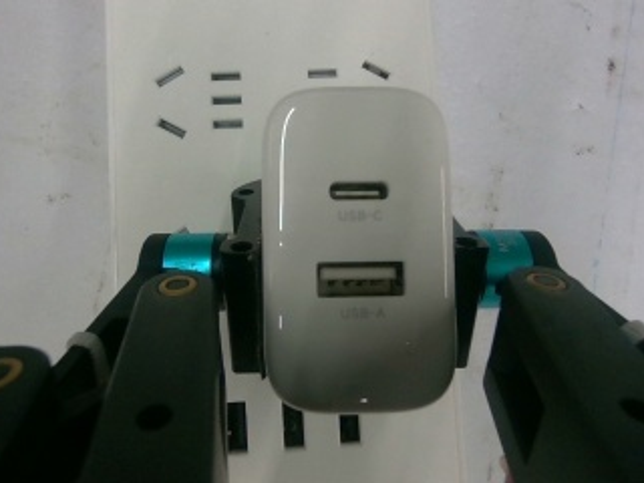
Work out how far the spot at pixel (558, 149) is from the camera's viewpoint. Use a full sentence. In camera coordinates, the spot at pixel (558, 149) has a depth of 0.152 metres.
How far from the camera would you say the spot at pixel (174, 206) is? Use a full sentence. The spot at pixel (174, 206) has a depth from the camera of 0.108 metres.
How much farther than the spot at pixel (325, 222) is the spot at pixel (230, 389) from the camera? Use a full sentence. The front-to-back separation from the spot at pixel (325, 222) back to the spot at pixel (230, 389) is 0.030 metres.
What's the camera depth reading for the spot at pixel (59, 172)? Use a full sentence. Relative to the camera, the spot at pixel (59, 172) sits at a depth of 0.134 metres.
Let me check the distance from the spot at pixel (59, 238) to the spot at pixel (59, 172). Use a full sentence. Taking depth into account, the spot at pixel (59, 238) and the spot at pixel (59, 172) are 0.021 metres apart.
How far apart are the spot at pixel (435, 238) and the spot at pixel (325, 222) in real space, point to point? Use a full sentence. The spot at pixel (435, 238) and the spot at pixel (325, 222) are 0.020 metres apart.
